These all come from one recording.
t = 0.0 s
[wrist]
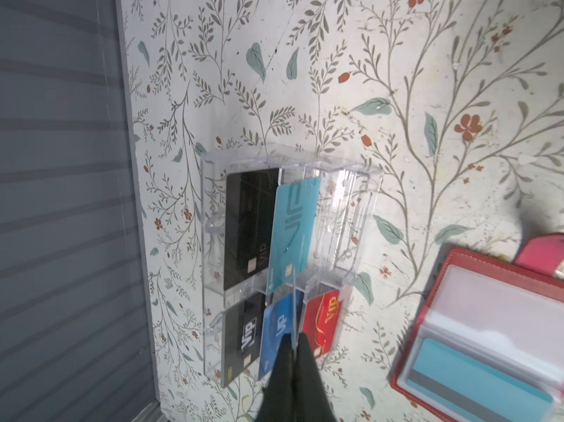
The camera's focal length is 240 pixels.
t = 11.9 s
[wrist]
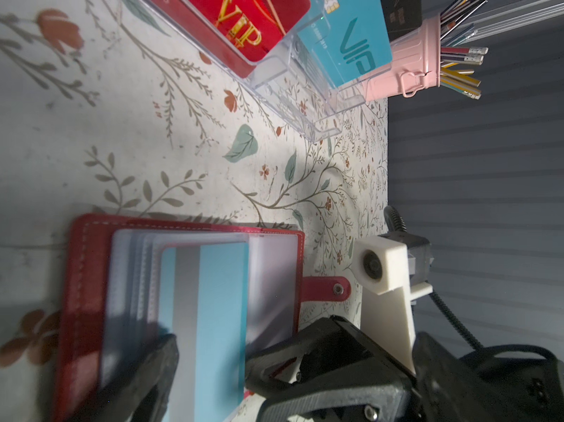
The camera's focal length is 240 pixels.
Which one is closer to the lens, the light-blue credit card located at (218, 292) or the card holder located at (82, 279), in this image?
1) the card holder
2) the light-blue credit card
1)
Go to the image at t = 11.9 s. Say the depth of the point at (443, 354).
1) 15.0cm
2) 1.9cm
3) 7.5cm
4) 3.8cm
3)
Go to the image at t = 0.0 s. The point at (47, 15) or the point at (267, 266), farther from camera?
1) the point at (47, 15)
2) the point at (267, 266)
1)
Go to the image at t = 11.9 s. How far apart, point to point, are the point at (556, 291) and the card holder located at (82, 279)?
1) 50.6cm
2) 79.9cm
2)
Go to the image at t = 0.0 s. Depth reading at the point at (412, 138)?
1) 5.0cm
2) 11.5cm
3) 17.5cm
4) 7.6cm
3)
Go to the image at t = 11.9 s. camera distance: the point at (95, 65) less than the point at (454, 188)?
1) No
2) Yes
2)
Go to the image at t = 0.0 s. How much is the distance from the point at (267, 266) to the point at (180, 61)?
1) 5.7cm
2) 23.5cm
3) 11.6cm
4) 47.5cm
2)
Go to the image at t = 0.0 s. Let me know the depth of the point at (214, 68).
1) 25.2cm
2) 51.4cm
1)
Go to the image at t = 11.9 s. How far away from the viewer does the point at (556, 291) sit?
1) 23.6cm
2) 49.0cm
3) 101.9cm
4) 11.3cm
2)
